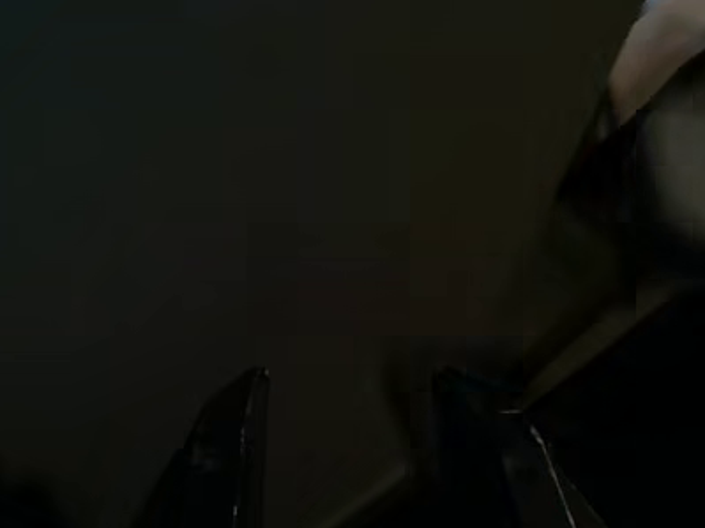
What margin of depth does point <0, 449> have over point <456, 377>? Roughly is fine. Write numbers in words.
Eighteen centimetres

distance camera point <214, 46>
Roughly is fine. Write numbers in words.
Twenty-three centimetres

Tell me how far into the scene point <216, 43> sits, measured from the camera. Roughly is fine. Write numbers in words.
Twenty-three centimetres

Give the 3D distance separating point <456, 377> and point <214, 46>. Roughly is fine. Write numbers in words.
Sixteen centimetres

